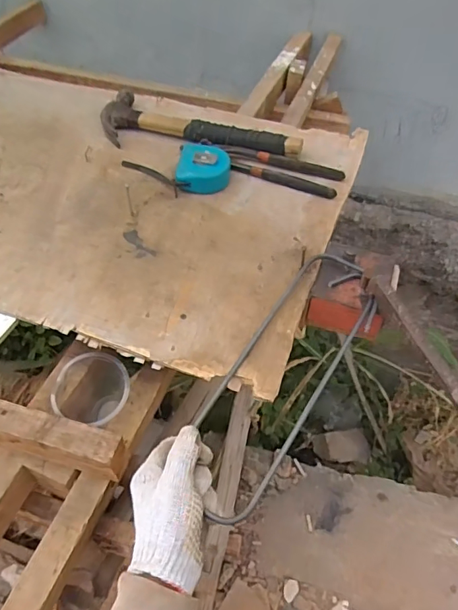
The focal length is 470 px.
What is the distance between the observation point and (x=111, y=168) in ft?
2.447

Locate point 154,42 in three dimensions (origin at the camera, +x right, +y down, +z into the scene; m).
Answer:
(-0.226, -0.792, 1.429)

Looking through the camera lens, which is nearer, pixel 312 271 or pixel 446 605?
pixel 312 271

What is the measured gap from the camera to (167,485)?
42.4 cm

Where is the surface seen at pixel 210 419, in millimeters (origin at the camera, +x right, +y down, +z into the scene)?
(-75, 461, 1900)

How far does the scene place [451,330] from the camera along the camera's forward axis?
1778mm

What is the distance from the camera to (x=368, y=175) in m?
1.539

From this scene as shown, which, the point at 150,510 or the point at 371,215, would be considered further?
the point at 371,215

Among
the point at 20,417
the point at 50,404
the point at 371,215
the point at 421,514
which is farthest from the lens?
the point at 371,215

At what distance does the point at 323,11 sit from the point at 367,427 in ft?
4.886

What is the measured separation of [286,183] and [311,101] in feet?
1.493

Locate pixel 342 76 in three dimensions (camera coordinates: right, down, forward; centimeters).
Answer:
(31.7, -63.7, 132.3)

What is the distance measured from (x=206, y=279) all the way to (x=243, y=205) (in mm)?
148

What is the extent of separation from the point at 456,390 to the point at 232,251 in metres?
0.317

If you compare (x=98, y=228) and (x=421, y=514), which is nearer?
(x=98, y=228)

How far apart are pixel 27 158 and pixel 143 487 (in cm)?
56.4

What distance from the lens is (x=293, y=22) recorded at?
1.261 metres

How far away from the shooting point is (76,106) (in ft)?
2.736

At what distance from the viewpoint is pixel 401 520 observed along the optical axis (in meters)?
1.388

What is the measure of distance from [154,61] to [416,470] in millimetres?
1738

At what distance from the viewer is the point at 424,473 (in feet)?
5.989

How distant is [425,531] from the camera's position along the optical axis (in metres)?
1.369

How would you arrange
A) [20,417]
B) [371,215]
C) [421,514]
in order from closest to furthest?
[20,417], [421,514], [371,215]
